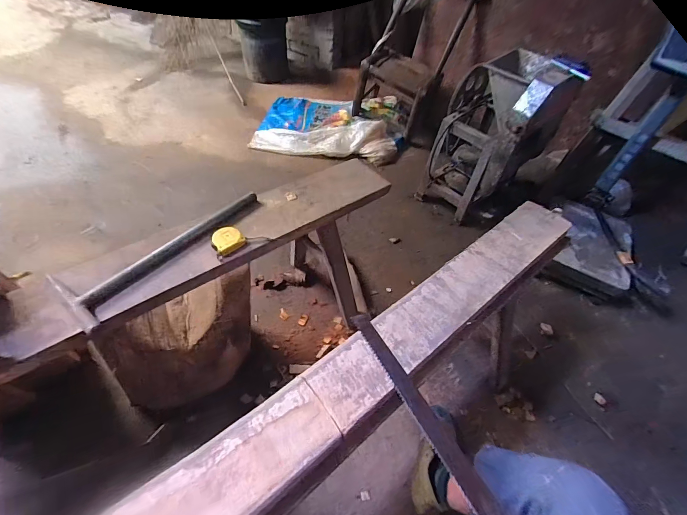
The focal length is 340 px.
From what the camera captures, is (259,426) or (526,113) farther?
(526,113)

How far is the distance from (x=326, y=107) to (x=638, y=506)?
7.073 feet

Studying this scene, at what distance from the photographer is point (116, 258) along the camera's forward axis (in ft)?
2.193

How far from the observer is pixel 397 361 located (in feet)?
1.749

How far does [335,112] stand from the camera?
1.983m

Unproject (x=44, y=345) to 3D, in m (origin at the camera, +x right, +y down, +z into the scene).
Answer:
(-0.459, 0.135, 0.530)

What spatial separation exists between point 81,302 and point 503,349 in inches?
37.39

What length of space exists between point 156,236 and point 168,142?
1417 mm

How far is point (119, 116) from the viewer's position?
1951 mm

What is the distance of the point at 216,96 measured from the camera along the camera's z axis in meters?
2.124

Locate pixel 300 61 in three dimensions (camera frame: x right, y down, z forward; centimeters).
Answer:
(-30.0, -138.2, 242.7)

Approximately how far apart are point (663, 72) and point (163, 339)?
1786 millimetres

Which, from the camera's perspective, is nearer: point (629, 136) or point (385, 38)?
point (629, 136)

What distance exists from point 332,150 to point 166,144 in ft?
2.977

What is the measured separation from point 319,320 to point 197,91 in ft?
5.836

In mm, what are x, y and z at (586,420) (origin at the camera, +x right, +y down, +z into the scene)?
(692, 465, 981)

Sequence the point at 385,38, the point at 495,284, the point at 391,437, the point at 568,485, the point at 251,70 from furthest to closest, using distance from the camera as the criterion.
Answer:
the point at 251,70 > the point at 385,38 > the point at 391,437 > the point at 495,284 > the point at 568,485

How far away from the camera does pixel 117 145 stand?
5.976 feet

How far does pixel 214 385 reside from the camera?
93.5 centimetres

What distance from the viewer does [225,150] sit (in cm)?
180.9

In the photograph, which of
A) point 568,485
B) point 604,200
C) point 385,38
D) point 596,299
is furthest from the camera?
point 385,38

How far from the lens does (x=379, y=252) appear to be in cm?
135.6
